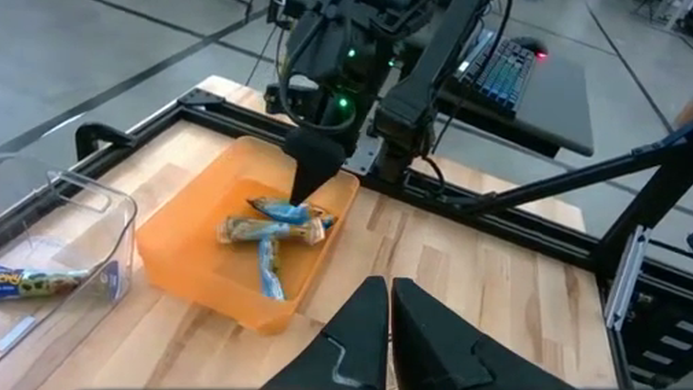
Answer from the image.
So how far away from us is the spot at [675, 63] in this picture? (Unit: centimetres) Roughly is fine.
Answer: about 488 cm
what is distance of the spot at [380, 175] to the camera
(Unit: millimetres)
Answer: about 710 mm
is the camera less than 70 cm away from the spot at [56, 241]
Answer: yep
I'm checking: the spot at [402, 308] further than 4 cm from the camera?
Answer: yep
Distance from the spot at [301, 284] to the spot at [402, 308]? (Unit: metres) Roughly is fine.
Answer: about 0.45 m
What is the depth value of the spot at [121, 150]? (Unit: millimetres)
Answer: about 638 mm
